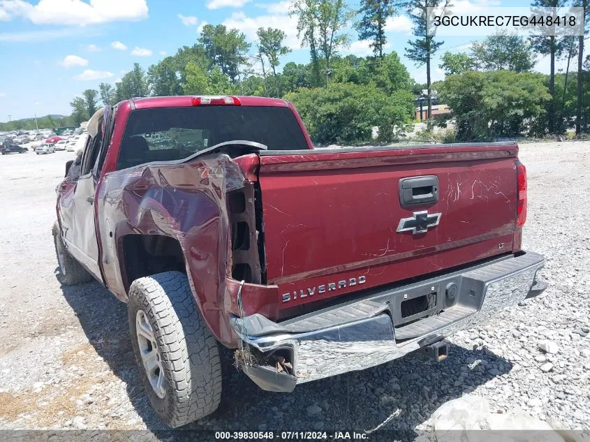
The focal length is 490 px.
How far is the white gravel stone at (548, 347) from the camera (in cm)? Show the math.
Endpoints: (538, 345), (559, 348)
Actual size ~ 15.8 cm
Size in pixels = sqrt((559 - 538)**2 + (348 - 345)**2) = 21 px
Depth = focal length * actual size / size in pixels = 490 * 15.8 / 21 = 368.7 cm
